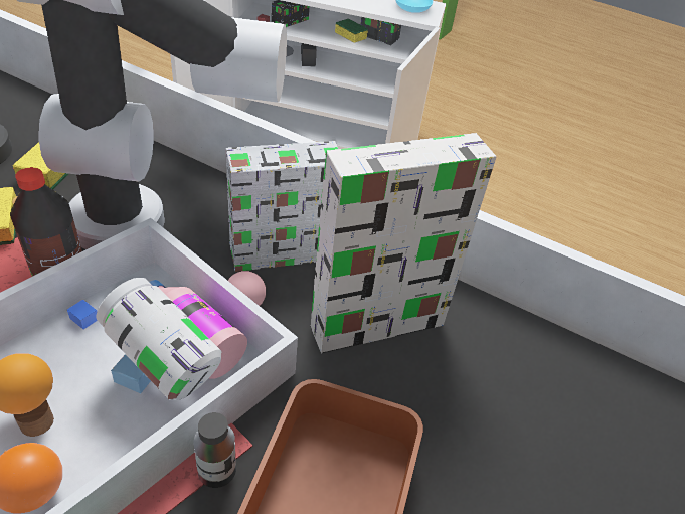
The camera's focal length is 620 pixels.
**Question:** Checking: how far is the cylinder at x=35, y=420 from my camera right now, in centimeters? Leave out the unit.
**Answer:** 70.5

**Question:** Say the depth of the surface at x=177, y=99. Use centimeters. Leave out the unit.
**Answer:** 109.5

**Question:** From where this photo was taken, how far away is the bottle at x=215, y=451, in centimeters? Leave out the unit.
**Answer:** 64.8

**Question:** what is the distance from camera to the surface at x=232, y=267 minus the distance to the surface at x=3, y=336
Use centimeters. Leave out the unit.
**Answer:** 14.7

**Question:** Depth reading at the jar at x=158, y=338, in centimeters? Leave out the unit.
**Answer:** 69.0

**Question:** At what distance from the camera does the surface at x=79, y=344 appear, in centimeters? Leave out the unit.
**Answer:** 82.0

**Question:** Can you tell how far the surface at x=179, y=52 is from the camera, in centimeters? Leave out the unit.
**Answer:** 82.5

